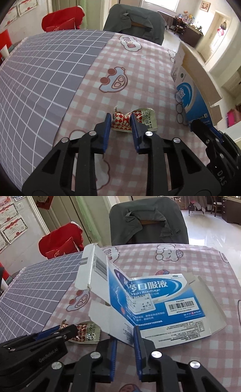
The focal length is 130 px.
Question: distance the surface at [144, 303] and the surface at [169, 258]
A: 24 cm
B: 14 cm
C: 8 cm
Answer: B

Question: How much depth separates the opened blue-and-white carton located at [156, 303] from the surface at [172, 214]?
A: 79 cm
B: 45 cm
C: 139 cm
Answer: B

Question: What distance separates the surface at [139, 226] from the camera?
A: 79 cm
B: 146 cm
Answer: A

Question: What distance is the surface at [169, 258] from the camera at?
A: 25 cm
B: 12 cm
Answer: A

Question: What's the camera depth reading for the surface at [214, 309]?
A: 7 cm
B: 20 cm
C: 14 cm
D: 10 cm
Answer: C

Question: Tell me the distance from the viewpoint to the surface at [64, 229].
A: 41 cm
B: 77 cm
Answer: B

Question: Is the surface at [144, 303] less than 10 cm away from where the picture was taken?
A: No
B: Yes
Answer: A

